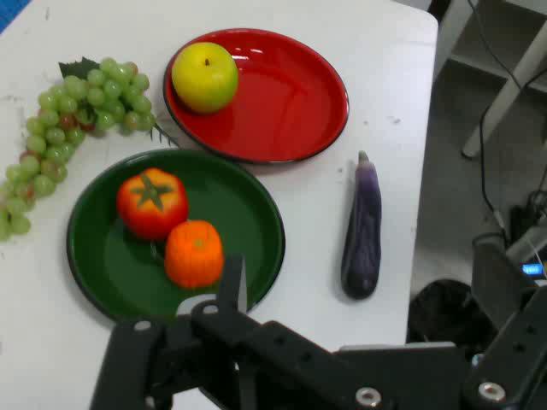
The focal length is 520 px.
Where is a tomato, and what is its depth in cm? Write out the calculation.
Pixel: (150, 201)
Edges: (126, 226), (179, 180)
Size in pixels = √((179 − 126)² + (226 − 180)²) = 70 px
Actual size ≈ 7.1 cm
Distance = focal length × actual size ÷ size in pixels = 520 × 7.1 ÷ 70 = 52.7 cm
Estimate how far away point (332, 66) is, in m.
0.776
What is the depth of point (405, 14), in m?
0.887
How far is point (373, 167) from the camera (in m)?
0.632
